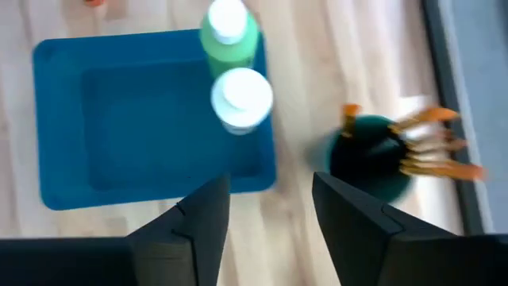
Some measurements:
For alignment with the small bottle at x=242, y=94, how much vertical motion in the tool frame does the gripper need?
Up by 21mm.
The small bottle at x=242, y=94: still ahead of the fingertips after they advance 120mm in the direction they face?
No.
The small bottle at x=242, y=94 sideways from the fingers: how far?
Left by 18mm.
